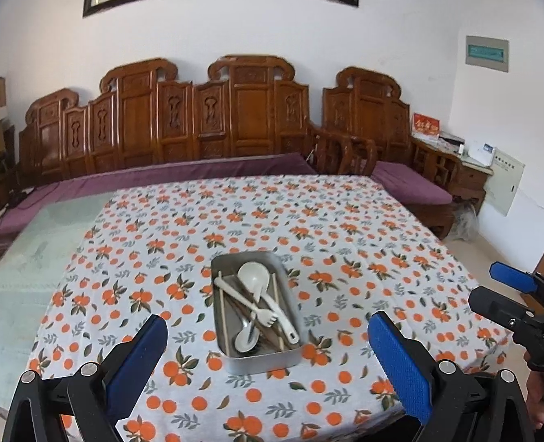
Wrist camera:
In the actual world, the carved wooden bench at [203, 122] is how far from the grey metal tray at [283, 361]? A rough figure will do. About 141 cm.
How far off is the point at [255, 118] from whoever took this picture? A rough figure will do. About 144 cm.
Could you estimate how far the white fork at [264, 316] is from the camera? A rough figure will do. About 37 cm.
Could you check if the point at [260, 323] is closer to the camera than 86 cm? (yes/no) Yes.
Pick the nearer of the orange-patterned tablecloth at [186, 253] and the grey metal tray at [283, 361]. The grey metal tray.
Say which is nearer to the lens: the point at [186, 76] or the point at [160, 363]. The point at [160, 363].
